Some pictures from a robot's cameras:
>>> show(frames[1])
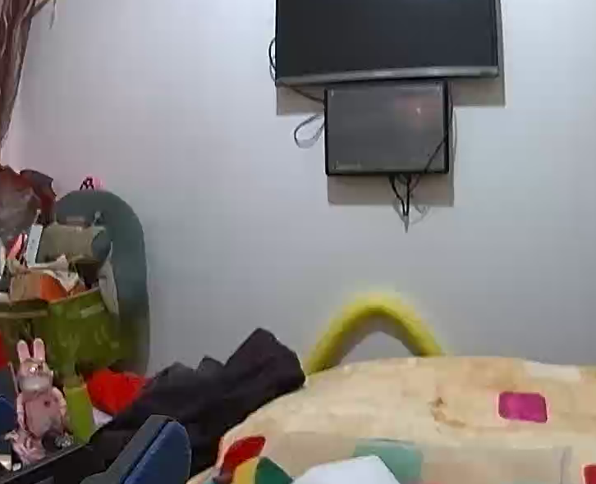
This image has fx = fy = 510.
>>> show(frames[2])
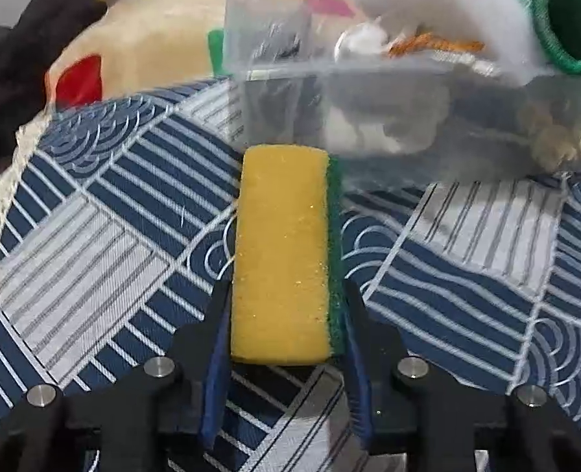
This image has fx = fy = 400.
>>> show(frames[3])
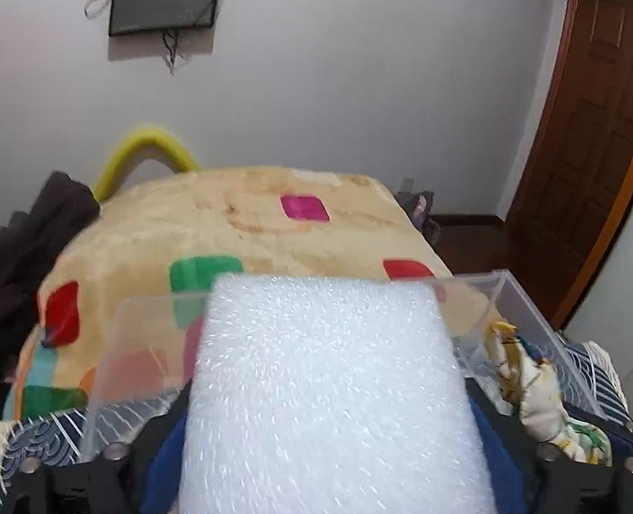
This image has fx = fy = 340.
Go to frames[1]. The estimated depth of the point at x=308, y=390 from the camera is 3 ft.
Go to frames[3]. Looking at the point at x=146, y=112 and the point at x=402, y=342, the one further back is the point at x=146, y=112.
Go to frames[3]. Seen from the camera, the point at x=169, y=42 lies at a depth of 3 ft.
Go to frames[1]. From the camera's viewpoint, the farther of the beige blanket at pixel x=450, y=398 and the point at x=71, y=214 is the point at x=71, y=214.
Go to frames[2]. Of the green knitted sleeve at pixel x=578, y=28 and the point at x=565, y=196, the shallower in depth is the green knitted sleeve at pixel x=578, y=28.
